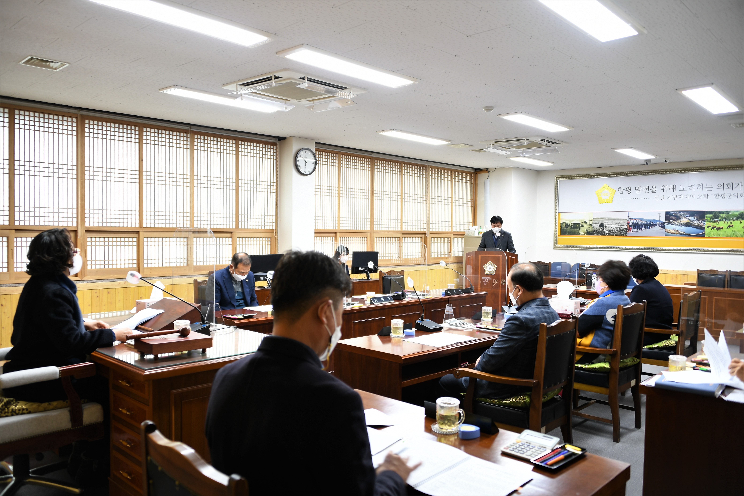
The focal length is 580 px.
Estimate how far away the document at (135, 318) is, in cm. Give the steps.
Edge pixels: (110, 328), (164, 310)
True size ≈ 32.5 cm
Size in the image = √((164 - 110)² + (328 - 310)²) = 57 px
Depth = focal length × true size / size in the image = 580 × 32.5 / 57 = 330.7 cm
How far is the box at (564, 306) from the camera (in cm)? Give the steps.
Edge pixels: (549, 304), (580, 307)
True size ≈ 27.8 cm
Size in the image = √((580 - 549)² + (307 - 304)²) = 31 px
Depth = focal length × true size / size in the image = 580 × 27.8 / 31 = 520.1 cm
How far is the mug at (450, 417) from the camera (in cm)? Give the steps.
Edge pixels: (448, 396), (448, 434)
True size ≈ 13.6 cm
Size in the image = 434 - 396 = 38 px
Depth = focal length × true size / size in the image = 580 × 13.6 / 38 = 207.6 cm
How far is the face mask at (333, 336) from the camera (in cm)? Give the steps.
Edge pixels: (331, 301), (321, 361)
True size ≈ 15.2 cm
Size in the image = √((331 - 321)² + (361 - 301)²) = 61 px
Depth = focal length × true size / size in the image = 580 × 15.2 / 61 = 144.5 cm
